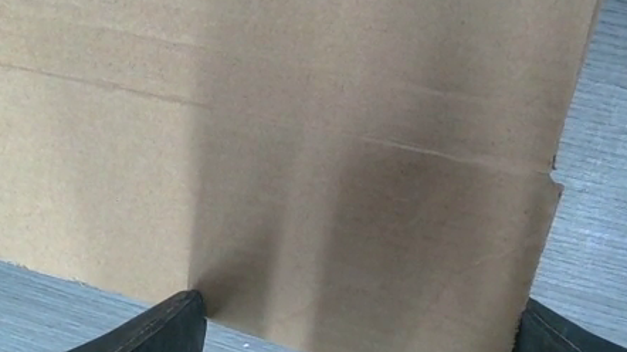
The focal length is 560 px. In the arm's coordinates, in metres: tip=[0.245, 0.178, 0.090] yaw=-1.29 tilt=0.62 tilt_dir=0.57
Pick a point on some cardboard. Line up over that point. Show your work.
Cardboard: pixel (283, 98)
Going straight down, the gripper lands at: (344, 298)
Error right in the image ≈ -0.011 m
Error up in the image ≈ 0.052 m
Image right, in the arm's axes = (cos(yaw), sin(yaw)) = (cos(-1.29), sin(-1.29)) = (0.277, -0.961)
Image up, in the arm's axes = (-sin(yaw), cos(yaw)) = (0.961, 0.277)
Move = error right * image right + error up * image up = -0.011 * (0.277, -0.961) + 0.052 * (0.961, 0.277) = (0.047, 0.025) m
Goal = tip + move = (0.245, 0.178) + (0.047, 0.025) = (0.292, 0.203) m
Length of the move = sqrt(0.047^2 + 0.025^2) = 0.053 m
Lined up to begin with (within 0.02 m)? 0.053 >= 0.02, so no
